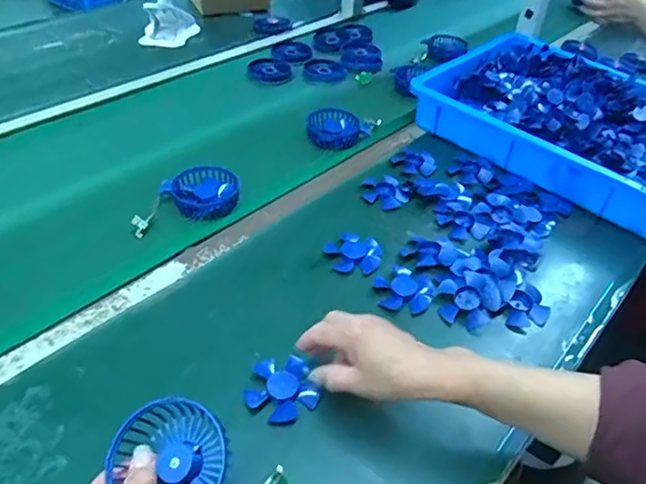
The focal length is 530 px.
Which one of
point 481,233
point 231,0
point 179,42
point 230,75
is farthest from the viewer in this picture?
point 231,0

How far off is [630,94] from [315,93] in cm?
57.1

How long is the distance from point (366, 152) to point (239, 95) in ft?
1.080

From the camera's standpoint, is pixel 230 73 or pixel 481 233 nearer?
pixel 481 233

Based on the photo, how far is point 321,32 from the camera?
3.947ft

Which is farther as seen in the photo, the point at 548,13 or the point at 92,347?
the point at 548,13

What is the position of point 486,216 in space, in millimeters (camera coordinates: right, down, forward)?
(229, -36, 730)

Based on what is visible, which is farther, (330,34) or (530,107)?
(330,34)

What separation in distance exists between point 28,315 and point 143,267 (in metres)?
0.173

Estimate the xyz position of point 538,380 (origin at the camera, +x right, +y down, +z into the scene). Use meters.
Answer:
(0.180, 0.116, 0.432)

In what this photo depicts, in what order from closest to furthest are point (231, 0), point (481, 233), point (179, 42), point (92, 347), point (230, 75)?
point (92, 347) → point (481, 233) → point (230, 75) → point (179, 42) → point (231, 0)

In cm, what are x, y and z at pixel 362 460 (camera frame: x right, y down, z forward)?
(3.7, 20.5, 49.4)

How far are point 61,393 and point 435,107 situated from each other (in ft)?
2.150

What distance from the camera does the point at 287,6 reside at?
1519 millimetres

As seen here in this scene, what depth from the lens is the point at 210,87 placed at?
1.021 meters

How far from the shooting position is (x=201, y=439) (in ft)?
1.369

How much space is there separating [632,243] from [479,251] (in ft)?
0.818

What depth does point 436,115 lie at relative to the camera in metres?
0.860

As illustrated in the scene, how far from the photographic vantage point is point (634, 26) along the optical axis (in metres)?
1.172

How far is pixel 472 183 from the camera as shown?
80.4 cm

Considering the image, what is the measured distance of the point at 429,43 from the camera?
117.3cm

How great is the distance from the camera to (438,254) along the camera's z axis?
670 millimetres

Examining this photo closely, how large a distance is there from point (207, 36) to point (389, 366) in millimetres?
946
